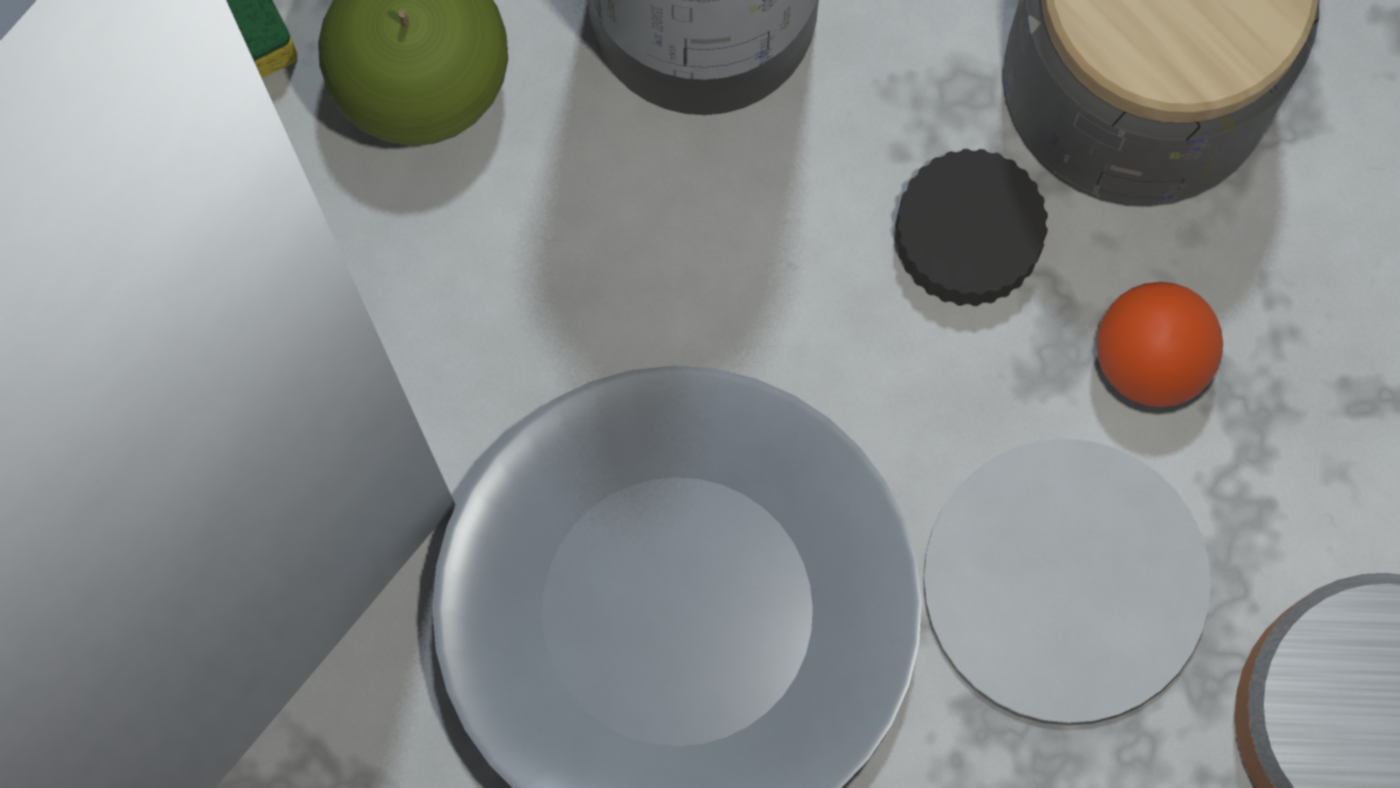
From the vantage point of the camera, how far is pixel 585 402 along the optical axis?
1017mm

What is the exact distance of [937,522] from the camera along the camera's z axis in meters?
1.022

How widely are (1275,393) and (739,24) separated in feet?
0.713

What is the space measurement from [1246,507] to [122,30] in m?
0.593

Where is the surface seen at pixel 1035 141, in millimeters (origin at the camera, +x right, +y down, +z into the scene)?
(108, -81, 1034)

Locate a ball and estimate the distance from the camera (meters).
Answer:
[1160,344], 0.998 meters

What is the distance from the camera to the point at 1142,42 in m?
0.953

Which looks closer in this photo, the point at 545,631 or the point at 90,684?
the point at 90,684

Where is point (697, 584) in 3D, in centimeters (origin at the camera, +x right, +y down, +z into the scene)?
(-0.1, 6.0, 101.9)

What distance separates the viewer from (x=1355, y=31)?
1059mm

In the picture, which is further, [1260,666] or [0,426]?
[1260,666]

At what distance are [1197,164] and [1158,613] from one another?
0.142 meters

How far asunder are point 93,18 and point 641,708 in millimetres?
547

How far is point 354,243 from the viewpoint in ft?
3.430

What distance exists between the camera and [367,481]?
0.891m

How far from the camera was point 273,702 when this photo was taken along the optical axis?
0.995 meters

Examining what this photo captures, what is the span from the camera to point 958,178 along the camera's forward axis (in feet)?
3.383

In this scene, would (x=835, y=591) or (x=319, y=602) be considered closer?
(x=319, y=602)

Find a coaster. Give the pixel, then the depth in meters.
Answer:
[1067, 581], 1.019 meters
